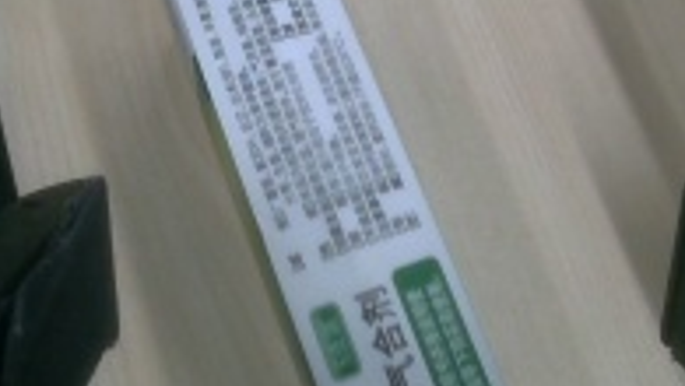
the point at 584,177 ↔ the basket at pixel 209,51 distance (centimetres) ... no basket in this image
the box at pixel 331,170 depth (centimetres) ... 12.1
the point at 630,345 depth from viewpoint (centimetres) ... 21.6
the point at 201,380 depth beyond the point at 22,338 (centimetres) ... 13.4
